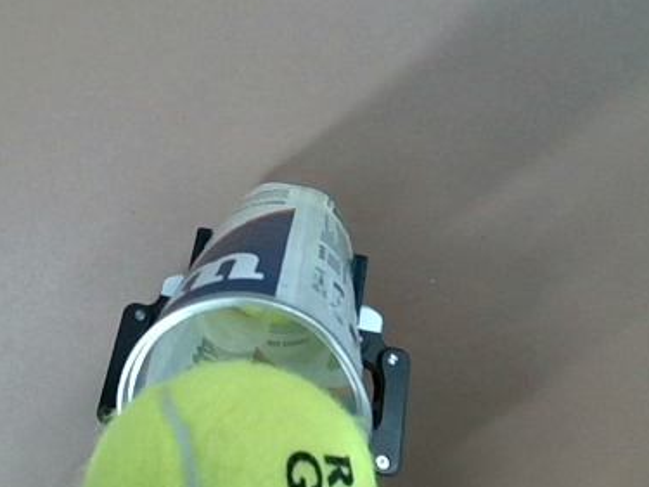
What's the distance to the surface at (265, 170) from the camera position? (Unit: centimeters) 38.3
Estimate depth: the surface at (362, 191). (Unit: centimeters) 38.6
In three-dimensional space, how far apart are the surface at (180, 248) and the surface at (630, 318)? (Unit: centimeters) 26.9
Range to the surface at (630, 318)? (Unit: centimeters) 40.4
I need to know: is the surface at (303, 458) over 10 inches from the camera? no
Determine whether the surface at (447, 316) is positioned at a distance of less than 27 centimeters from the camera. no
